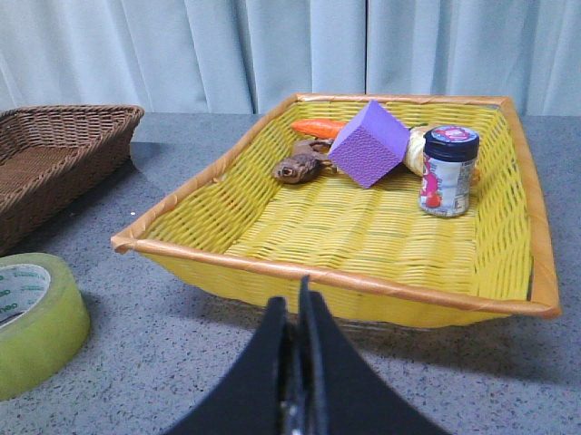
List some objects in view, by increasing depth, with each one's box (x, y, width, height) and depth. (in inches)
- green tape roll: [0, 253, 90, 148]; 12.5 in
- jar with dark lid: [419, 125, 60, 92]; 16.0 in
- yellow basket: [112, 94, 448, 233]; 17.1 in
- purple cube: [329, 100, 81, 88]; 18.2 in
- beige plastic toy: [403, 123, 77, 63]; 18.9 in
- brown toy animal: [272, 140, 61, 44]; 20.4 in
- orange toy carrot: [291, 119, 56, 20]; 22.2 in
- brown woven basket: [0, 105, 144, 150]; 26.1 in

